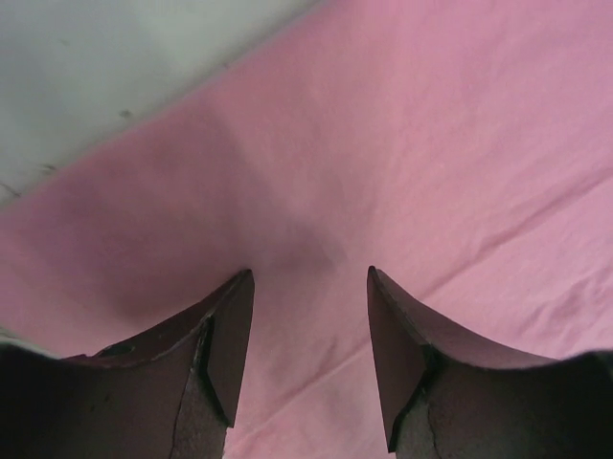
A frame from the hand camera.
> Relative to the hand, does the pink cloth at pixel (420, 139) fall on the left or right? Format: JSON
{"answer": "right"}
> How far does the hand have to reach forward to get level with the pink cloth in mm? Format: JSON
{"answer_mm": 43}
